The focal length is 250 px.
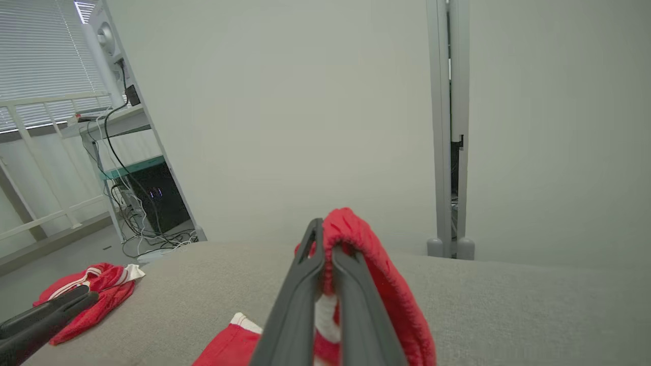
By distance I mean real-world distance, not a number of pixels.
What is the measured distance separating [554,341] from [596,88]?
463mm

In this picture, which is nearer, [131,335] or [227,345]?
[227,345]

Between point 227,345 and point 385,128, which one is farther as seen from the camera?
point 385,128

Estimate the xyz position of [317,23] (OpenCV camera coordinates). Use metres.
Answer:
(-0.016, -0.413, 0.572)

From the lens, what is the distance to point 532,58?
0.44 metres

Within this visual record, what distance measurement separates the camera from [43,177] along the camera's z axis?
1.85m

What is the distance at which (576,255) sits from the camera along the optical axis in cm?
53.4

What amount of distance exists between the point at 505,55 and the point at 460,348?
0.52 metres

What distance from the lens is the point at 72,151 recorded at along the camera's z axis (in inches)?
79.58

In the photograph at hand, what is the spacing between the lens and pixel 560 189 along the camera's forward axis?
0.50m

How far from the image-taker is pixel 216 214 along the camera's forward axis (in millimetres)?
1019

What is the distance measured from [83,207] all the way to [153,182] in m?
1.03

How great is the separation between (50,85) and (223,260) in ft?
7.24

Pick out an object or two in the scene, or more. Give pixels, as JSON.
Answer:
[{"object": "waistband", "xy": [356, 239]}]

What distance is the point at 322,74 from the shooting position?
2.022 ft

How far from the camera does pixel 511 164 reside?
20.71 inches

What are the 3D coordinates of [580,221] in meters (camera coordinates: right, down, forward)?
(0.538, 0.039, 0.507)

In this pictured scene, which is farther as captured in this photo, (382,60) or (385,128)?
(385,128)
